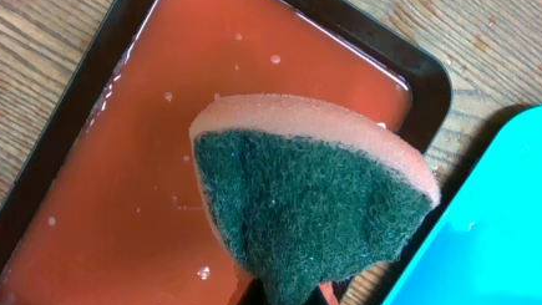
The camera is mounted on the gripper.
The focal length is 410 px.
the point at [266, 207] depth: 8 centimeters
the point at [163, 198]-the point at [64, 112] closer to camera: the point at [64, 112]
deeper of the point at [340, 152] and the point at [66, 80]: the point at [66, 80]
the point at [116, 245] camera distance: 25 centimeters
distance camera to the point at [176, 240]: 26 centimeters
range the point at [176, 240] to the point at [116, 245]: 4 centimeters
